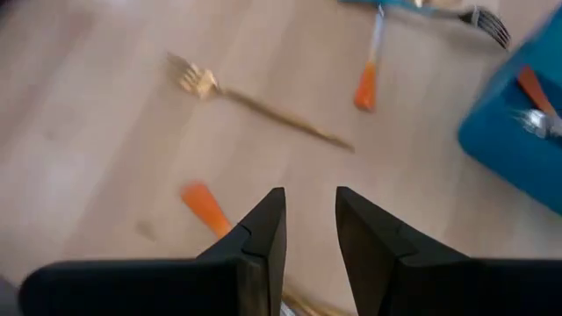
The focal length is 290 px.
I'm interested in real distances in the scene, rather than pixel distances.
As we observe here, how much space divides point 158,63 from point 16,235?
18.9cm

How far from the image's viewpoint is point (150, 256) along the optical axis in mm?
229

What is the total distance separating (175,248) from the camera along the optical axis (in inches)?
9.06

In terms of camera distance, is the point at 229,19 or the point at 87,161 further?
the point at 229,19

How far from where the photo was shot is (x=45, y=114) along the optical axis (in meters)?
0.265

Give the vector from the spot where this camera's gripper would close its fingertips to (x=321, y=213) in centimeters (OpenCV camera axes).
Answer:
(2.4, 2.8, 12.8)

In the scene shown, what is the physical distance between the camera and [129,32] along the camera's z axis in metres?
0.290

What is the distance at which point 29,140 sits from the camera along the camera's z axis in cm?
25.8

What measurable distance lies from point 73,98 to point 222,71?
0.469ft

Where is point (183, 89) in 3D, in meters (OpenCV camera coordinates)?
(-0.091, -0.064, 0.270)

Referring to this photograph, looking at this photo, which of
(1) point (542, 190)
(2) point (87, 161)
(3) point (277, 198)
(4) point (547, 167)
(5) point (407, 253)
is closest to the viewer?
(5) point (407, 253)

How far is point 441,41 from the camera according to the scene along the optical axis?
281mm

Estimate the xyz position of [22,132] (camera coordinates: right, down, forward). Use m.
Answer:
(-0.235, -0.022, 0.260)

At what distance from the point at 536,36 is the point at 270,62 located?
0.216m

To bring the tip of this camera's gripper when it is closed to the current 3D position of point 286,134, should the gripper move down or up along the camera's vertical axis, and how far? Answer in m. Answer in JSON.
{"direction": "up", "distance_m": 0.039}

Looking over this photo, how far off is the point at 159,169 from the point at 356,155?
0.172 m

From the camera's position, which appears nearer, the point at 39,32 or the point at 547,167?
the point at 547,167

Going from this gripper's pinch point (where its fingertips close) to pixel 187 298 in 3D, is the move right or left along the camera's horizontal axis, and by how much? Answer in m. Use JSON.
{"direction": "left", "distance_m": 0.022}

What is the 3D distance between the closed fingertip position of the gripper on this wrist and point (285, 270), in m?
0.136

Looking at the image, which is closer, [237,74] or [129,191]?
[129,191]

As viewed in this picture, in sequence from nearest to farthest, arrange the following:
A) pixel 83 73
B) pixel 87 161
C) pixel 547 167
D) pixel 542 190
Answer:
pixel 547 167 < pixel 542 190 < pixel 87 161 < pixel 83 73

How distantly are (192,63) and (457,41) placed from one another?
26.0cm

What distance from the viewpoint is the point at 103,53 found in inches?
11.14

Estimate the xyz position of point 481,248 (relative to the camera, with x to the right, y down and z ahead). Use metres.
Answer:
(0.162, 0.073, 0.228)

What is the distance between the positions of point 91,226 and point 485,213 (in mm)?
325

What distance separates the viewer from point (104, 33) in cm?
29.0

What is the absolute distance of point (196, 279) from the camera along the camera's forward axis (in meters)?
0.036
